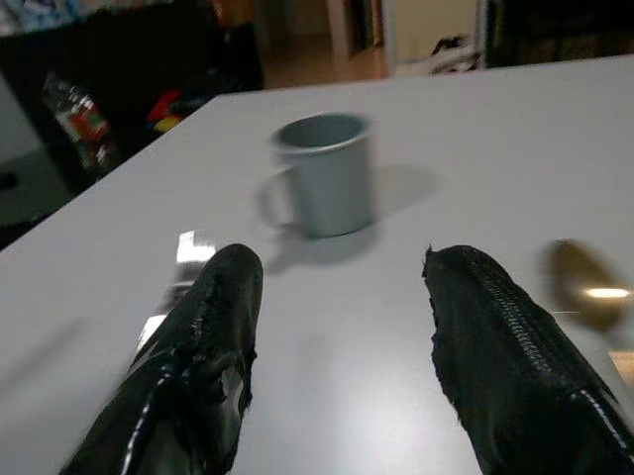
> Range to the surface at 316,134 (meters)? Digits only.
0.344
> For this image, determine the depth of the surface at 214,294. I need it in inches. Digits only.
2.9
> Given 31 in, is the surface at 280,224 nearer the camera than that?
yes
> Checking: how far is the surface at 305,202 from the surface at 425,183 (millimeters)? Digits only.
129
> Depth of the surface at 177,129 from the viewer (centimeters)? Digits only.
64.9
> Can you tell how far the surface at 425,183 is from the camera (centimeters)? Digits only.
37.6
